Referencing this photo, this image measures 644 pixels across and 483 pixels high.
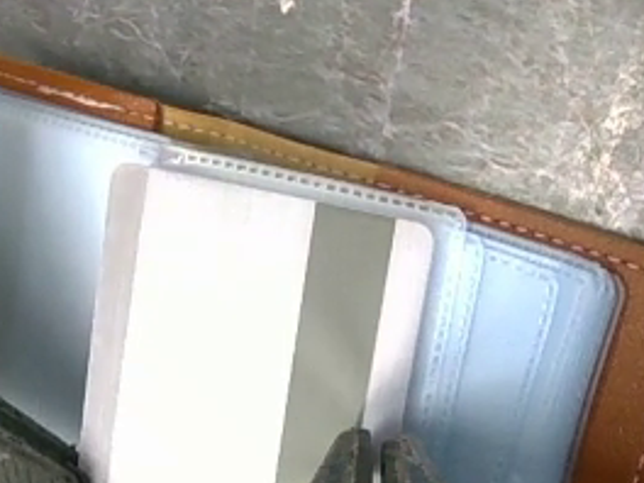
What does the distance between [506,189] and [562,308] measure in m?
0.020

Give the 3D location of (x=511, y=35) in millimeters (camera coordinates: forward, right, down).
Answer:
(140, 27, -29)

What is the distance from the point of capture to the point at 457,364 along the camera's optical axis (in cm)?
14.3

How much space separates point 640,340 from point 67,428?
11.5 centimetres

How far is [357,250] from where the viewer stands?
0.149m

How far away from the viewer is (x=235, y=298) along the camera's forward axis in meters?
0.160

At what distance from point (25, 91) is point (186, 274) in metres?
0.053

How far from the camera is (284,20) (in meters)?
0.163

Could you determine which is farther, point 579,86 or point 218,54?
point 218,54

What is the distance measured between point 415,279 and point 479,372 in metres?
0.017

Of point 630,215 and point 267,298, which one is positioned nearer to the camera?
point 630,215

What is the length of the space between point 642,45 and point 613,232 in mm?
25

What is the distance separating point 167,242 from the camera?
16.6 centimetres

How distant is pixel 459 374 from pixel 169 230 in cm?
5.7

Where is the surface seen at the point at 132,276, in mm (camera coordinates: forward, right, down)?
(170, -33, 6)

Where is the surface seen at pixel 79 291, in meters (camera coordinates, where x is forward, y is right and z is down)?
(0.184, -0.046, 0.010)

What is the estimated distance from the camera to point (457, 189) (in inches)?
5.69

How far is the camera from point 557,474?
13.4cm

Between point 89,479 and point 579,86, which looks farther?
point 89,479

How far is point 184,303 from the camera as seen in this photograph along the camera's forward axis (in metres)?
0.165

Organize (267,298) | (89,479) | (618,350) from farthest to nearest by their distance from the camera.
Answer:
(89,479) > (267,298) > (618,350)

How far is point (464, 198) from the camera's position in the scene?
0.144m

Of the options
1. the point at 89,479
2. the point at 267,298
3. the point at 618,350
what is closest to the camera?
the point at 618,350
